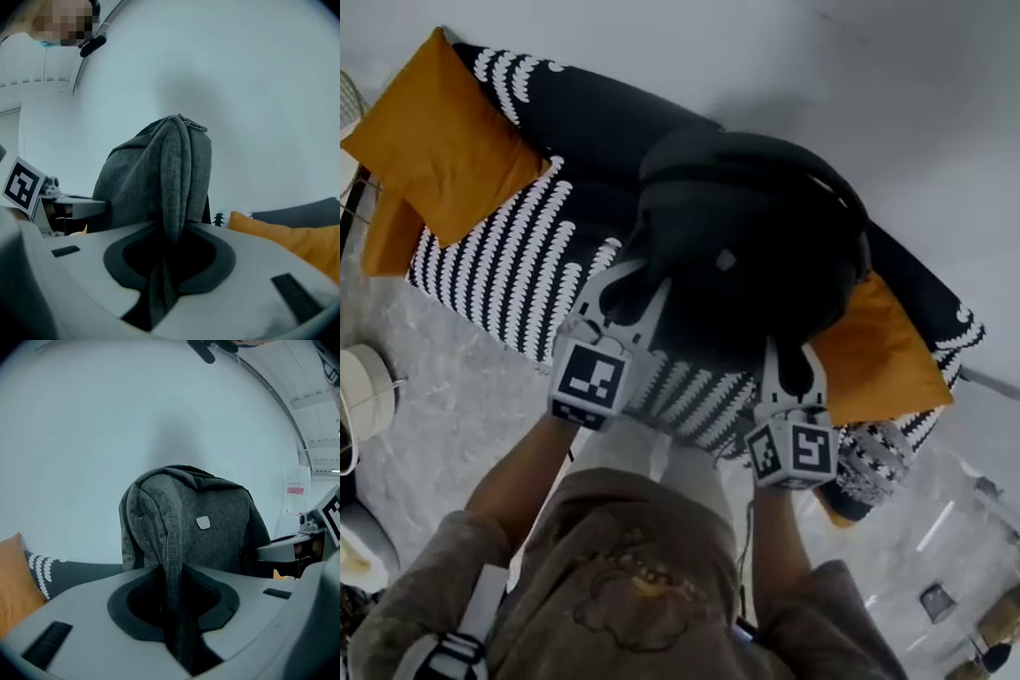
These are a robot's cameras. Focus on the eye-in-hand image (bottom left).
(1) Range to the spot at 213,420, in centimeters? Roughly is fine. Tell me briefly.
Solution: The z-distance from the camera to the spot at 213,420 is 40 centimeters.
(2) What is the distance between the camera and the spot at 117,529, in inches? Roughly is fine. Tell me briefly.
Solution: The camera is separated from the spot at 117,529 by 14 inches.
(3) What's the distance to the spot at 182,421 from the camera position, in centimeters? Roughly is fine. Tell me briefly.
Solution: The spot at 182,421 is at a depth of 36 centimeters.
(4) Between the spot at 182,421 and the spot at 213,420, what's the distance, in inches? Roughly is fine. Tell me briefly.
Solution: distance from the spot at 182,421 to the spot at 213,420 is roughly 7 inches
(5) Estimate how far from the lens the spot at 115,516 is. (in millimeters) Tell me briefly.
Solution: The spot at 115,516 lies at roughly 355 millimeters from the camera.
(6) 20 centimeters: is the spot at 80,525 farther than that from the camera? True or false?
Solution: True
